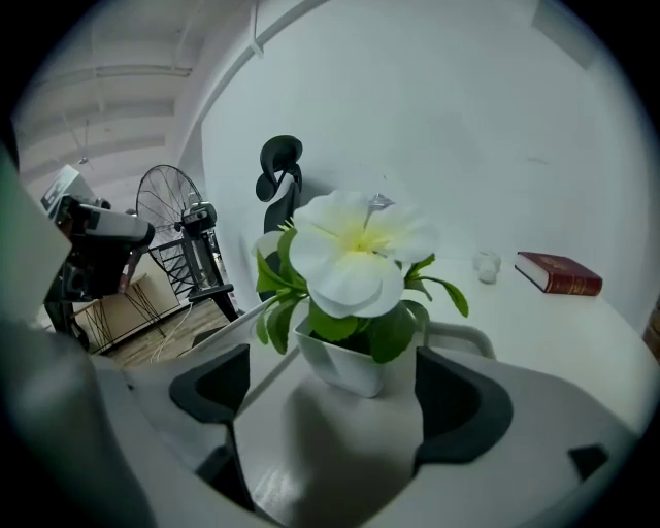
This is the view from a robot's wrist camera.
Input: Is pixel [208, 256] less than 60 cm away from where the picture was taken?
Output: no
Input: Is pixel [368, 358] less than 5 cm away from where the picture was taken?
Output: no
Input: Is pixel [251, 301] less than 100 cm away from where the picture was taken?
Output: no
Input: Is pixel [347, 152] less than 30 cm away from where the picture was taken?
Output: no
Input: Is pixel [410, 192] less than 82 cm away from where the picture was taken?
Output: yes
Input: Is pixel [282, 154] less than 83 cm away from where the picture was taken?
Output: yes
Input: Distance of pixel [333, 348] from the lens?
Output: 9.5 cm
